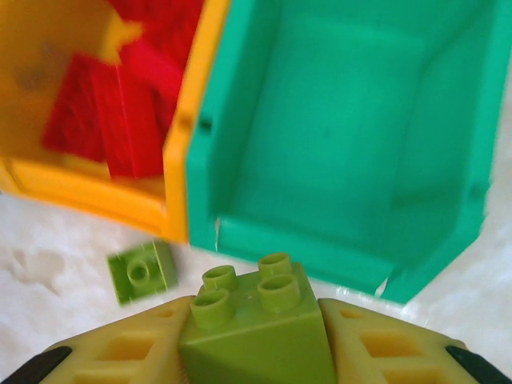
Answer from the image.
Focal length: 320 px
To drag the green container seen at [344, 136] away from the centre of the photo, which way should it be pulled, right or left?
Right.
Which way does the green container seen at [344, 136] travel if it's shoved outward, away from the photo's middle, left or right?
Right.
